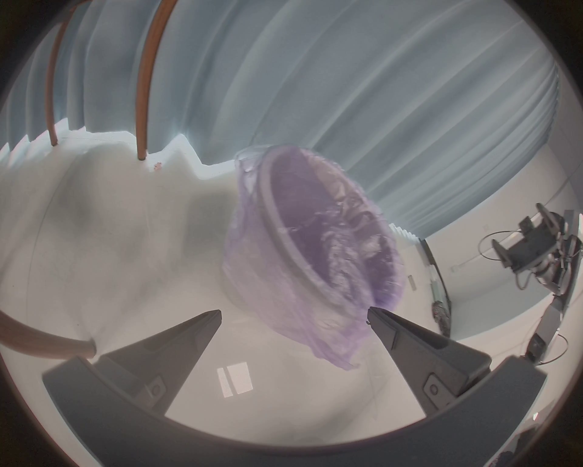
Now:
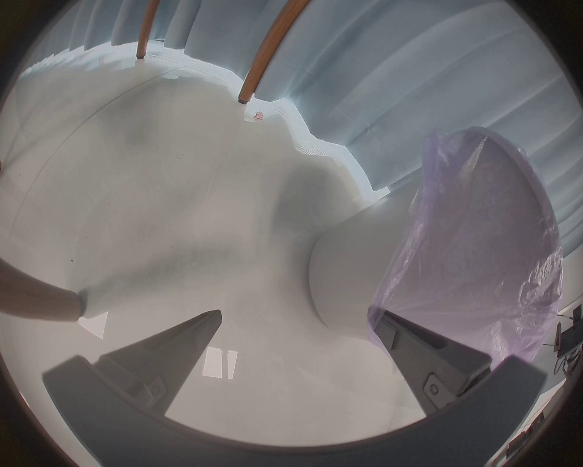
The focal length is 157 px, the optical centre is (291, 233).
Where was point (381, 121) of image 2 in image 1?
[258, 128]
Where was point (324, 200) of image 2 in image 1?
[226, 216]
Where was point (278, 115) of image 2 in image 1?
[175, 154]
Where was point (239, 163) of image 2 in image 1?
[149, 218]
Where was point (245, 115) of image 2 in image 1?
[148, 169]
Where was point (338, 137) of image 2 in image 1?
[230, 154]
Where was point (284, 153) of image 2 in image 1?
[184, 191]
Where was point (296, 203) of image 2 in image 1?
[200, 230]
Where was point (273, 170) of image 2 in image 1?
[177, 211]
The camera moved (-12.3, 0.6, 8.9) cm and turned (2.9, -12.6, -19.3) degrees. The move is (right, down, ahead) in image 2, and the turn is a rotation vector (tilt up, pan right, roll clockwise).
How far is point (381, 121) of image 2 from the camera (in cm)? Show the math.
Match in image 1: (258, 128)
Lens distortion: too large to triangulate
Depth ≈ 29.0 cm
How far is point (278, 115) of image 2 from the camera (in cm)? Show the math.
Match in image 1: (175, 154)
Lens distortion: too large to triangulate
Depth ≈ 32.6 cm
